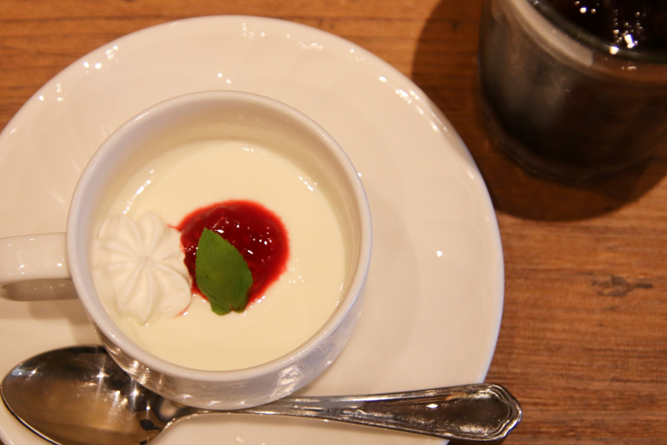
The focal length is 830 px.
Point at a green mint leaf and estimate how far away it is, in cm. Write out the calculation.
Position in the image: (221, 273)
Opposite edges: (205, 229), (237, 311)
Span in the image = √((237 − 205)² + (311 − 229)²) = 88 px
Actual span ≈ 2.4 cm
Depth = focal length × actual span / span in the image = 830 × 2.4 / 88 = 22.6 cm
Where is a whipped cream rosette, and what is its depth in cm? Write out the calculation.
Position in the image: (141, 268)
Opposite edges: (112, 217), (167, 316)
Span in the image = √((167 − 112)² + (316 − 217)²) = 113 px
Actual span ≈ 3.1 cm
Depth = focal length × actual span / span in the image = 830 × 3.1 / 113 = 22.8 cm
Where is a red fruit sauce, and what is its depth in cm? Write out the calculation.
Position in the image: (243, 237)
Opposite edges: (185, 217), (287, 258)
Span in the image = √((287 − 185)² + (258 − 217)²) = 110 px
Actual span ≈ 3.1 cm
Depth = focal length × actual span / span in the image = 830 × 3.1 / 110 = 23.4 cm
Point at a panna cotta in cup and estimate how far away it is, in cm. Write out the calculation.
Position in the image: (230, 256)
Opposite edges: (193, 93), (251, 405)
Span in the image = √((251 − 193)² + (405 − 93)²) = 317 px
Actual span ≈ 8.8 cm
Depth = focal length × actual span / span in the image = 830 × 8.8 / 317 = 23.0 cm
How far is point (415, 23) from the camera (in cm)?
29.5
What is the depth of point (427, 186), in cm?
24.9
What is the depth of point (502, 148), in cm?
28.0
